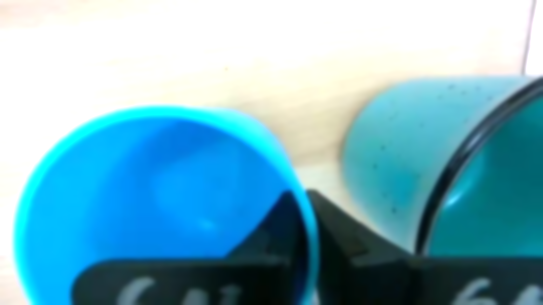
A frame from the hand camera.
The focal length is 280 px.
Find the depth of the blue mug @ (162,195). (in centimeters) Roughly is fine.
14 cm
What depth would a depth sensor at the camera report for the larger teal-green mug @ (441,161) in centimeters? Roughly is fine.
9 cm
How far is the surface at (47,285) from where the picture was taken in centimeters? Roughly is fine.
8 cm
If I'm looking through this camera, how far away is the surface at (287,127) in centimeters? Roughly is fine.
17 cm
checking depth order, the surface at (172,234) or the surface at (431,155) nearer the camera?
the surface at (431,155)
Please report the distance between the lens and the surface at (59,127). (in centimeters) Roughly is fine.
15 cm
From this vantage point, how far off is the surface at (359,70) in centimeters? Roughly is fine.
16 cm
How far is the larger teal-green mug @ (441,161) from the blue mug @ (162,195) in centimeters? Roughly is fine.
12 cm
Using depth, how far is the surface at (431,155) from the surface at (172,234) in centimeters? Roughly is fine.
12 cm
